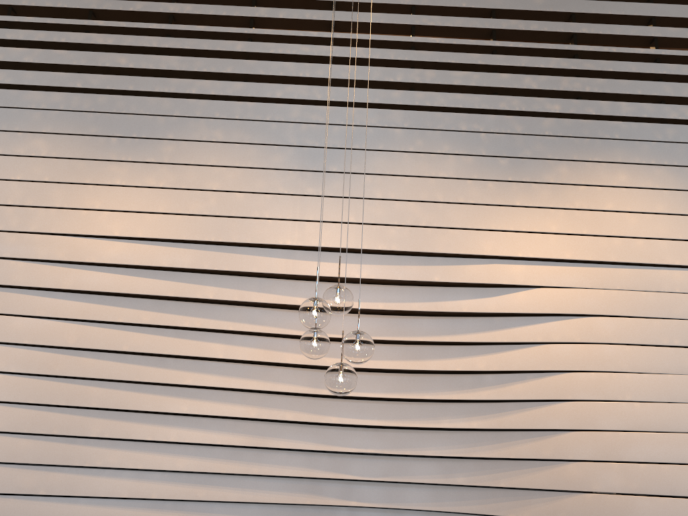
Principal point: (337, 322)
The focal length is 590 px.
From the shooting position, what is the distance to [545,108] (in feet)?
13.4

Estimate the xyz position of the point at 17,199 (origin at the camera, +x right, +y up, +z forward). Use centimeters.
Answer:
(-209, 80, 386)

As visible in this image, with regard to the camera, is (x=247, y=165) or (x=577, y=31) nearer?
(x=247, y=165)

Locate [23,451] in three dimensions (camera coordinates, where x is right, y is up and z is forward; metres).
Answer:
(-1.91, -0.79, 3.61)

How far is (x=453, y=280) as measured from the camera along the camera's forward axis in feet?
12.5

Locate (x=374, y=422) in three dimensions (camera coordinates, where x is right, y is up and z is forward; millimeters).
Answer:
(254, -679, 4017)

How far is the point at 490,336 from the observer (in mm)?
3830

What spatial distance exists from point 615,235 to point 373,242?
1.59m

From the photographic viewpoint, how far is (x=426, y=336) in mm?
3890

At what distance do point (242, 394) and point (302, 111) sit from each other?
6.46 feet

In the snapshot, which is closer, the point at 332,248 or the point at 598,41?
the point at 332,248

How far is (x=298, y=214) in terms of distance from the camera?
12.7 ft

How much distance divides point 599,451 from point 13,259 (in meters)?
3.84

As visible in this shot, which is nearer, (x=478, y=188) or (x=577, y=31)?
(x=478, y=188)

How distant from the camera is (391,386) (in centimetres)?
399

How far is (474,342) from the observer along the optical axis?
387 centimetres

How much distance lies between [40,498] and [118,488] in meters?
0.45

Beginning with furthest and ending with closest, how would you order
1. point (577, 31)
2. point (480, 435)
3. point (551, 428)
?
point (577, 31), point (480, 435), point (551, 428)

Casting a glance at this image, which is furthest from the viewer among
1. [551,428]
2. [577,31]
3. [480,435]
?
[577,31]

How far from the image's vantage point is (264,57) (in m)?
4.24

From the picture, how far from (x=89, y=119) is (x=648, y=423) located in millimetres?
4062

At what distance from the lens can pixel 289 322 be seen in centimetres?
391

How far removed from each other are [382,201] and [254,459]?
1924 mm
